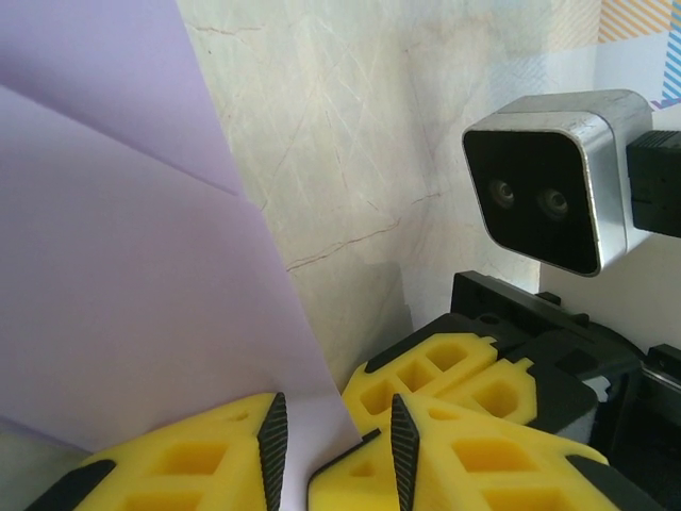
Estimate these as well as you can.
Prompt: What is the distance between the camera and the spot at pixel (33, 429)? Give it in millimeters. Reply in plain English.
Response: Seen from the camera, the spot at pixel (33, 429) lies at a depth of 62 millimeters.

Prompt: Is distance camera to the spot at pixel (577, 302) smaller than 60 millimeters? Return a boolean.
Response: False

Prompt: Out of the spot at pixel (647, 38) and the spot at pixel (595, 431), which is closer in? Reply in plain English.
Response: When the spot at pixel (647, 38) and the spot at pixel (595, 431) are compared by distance to the camera, the closer is the spot at pixel (595, 431).

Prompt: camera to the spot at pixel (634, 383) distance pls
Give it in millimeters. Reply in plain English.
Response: The spot at pixel (634, 383) sits 106 millimeters from the camera.

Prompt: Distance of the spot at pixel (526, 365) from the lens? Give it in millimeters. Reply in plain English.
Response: Relative to the camera, the spot at pixel (526, 365) sits at a depth of 109 millimeters.

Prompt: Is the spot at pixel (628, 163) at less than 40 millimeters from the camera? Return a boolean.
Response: False

